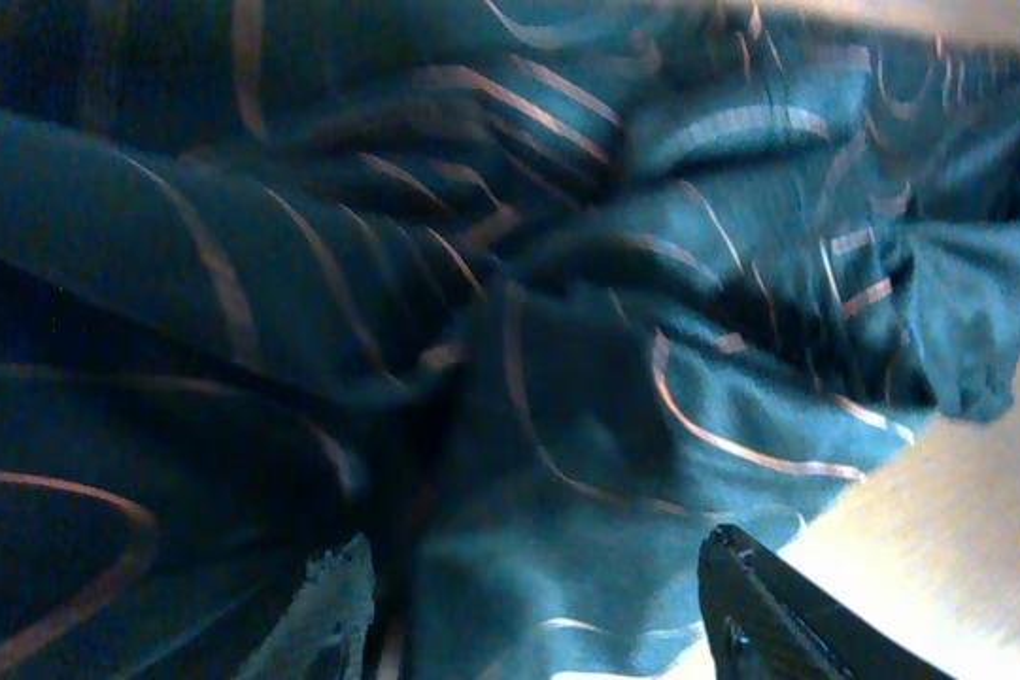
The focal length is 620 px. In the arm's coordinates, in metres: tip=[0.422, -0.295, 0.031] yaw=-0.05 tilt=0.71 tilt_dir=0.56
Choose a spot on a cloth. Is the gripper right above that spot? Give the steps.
Cloth: pixel (405, 365)
Spot straight below the gripper: (460, 513)
Error right in the picture ≈ -0.008 m
Error up in the picture ≈ 0.028 m
Picture right, in the arm's axes = (cos(yaw), sin(yaw)) = (cos(-0.05), sin(-0.05)) = (0.999, -0.050)
Picture up, in the arm's axes = (-sin(yaw), cos(yaw)) = (0.050, 0.999)
Move = error right * picture right + error up * picture up = -0.008 * (0.999, -0.050) + 0.028 * (0.050, 0.999) = (-0.007, 0.028) m
Goal = tip + move = (0.422, -0.295) + (-0.007, 0.028) = (0.415, -0.267) m
Distance to move = sqrt((-0.007)^2 + 0.028^2) = 0.029 m
Lined up (within 0.02 m)? 0.029 >= 0.02, so no
